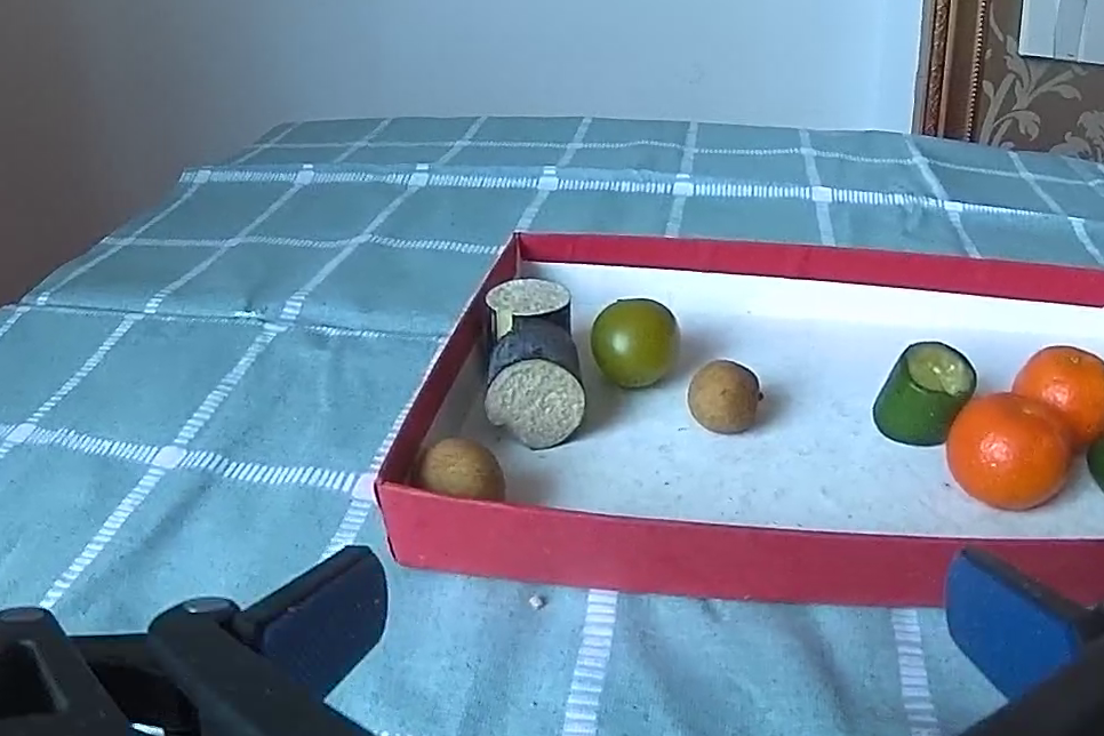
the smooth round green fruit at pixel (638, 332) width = 33 millimetres.
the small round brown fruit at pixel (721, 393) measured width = 25 millimetres.
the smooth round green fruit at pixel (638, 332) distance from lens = 318 millimetres.
